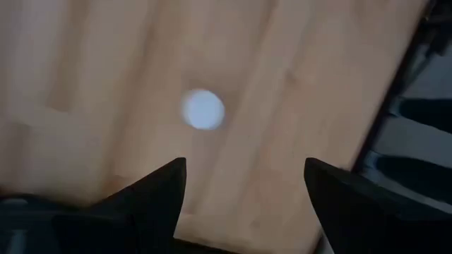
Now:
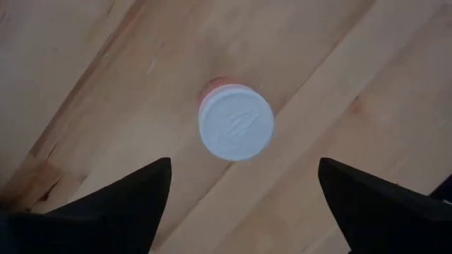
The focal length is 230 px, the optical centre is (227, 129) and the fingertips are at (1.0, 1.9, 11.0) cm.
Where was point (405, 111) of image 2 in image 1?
[327, 71]
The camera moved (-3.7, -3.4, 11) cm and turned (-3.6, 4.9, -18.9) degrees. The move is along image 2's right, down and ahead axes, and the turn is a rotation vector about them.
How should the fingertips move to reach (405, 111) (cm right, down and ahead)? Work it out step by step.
In image 1: (327, 71)
Lens distortion: small
Corrected for the turn = (327, 71) rotated by (3.6, -4.9, 18.9) degrees = (321, 90)
Shift in x = 321 - 405 = -84 px
Pixels from centre = 321 - 227 = 94 px
Depth = (focal length * move right - pixels from centre * move ahead) / shift = (230 * (-3.7) - 94 * 11) / (-84) = (-851 - 1034) / (-84) = -1885 / (-84) = 22.4 cm
Right of the camera ~ 17.6 cm
Down from the camera ~ -1.7 cm
Offset = (right, down, depth) - fingertips = (17.6, -1.7, 22.4) - (1.0, 1.9, 11.0) = (16.6, -3.6, 11.4) cm
Is that point where the fingertips would close? no
